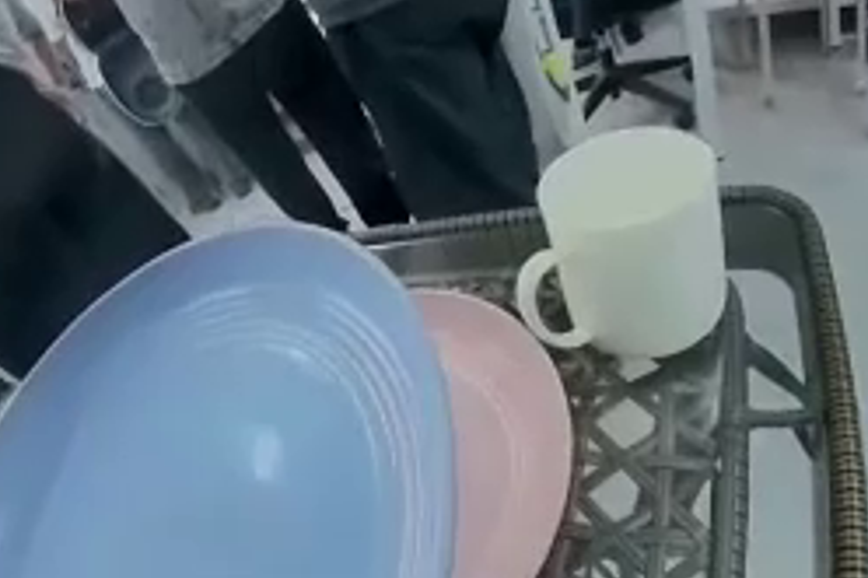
Prompt: Report the longest visible dimension of the cream mug. Use centimetres. No need to be exact.
Response: Approx. 12 cm

Prompt: From where the camera stands, is the cream mug or the pink plate closer?
Response: The cream mug

